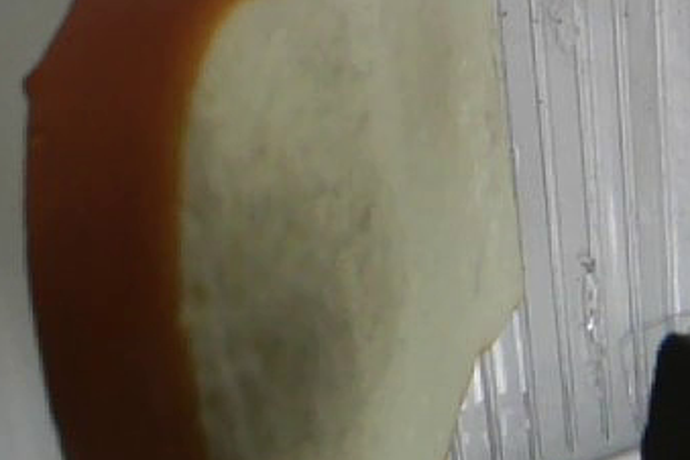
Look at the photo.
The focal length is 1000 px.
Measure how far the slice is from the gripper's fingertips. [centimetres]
Approximately 2.2cm.
